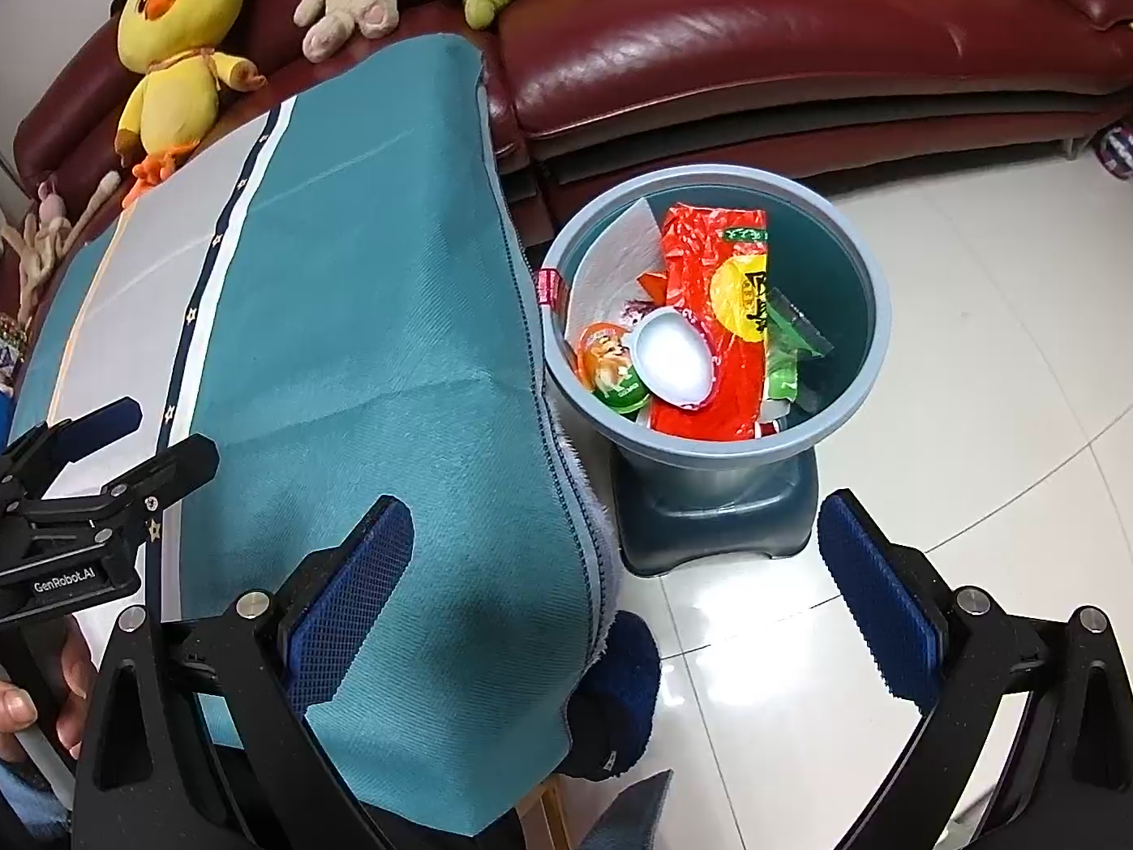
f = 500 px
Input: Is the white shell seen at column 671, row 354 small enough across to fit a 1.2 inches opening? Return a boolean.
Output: False
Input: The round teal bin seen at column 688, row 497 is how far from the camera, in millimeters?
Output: 494
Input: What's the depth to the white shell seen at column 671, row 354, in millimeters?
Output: 331
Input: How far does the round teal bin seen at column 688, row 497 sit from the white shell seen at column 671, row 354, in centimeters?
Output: 22.1
